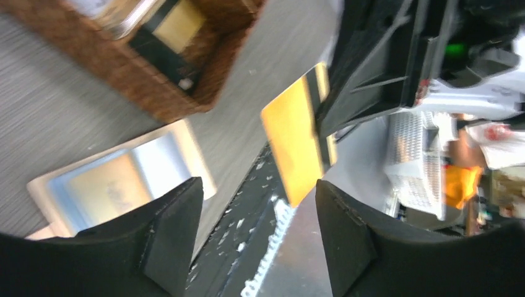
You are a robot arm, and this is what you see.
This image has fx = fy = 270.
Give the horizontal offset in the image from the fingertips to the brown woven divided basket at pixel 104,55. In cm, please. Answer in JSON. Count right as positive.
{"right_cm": -12}
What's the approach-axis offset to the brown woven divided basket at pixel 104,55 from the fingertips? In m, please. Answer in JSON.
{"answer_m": 0.11}
